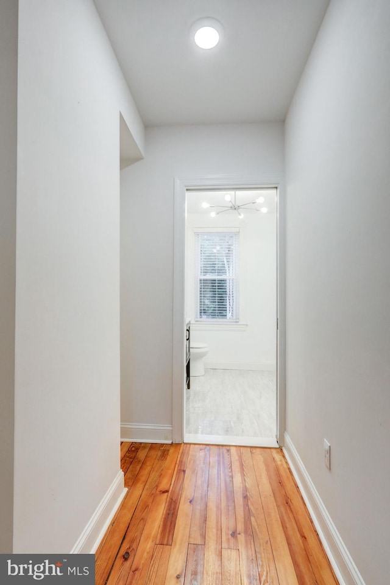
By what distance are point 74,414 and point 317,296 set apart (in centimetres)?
134

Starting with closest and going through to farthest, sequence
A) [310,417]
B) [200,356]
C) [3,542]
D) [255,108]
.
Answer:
[3,542]
[310,417]
[255,108]
[200,356]

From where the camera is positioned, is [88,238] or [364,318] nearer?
[364,318]

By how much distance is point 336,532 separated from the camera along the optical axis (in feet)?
4.44

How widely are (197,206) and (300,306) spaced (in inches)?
121

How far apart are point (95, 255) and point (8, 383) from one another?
2.54 ft

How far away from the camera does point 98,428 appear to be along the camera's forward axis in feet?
5.08

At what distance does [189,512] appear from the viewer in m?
1.70

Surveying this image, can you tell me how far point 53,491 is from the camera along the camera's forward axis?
1108mm

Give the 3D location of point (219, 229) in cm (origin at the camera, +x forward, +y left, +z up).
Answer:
(504, -40, 103)

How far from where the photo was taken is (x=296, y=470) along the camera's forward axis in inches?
80.7

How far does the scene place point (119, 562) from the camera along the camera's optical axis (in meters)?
1.36

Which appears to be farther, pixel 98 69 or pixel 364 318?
pixel 98 69

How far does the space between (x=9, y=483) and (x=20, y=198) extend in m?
0.84

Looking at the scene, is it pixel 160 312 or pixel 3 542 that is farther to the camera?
pixel 160 312

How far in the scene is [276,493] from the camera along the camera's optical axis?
6.14 feet

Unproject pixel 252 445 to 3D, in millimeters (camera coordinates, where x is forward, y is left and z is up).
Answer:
(2473, -463, -1235)

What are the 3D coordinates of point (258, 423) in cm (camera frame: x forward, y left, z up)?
(290, -60, -124)

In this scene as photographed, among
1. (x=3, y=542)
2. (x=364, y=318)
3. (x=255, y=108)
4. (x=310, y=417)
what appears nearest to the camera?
(x=3, y=542)

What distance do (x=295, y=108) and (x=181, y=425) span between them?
2566mm

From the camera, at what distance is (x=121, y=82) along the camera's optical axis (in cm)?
200

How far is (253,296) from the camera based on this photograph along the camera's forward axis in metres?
5.02

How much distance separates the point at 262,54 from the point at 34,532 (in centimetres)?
256
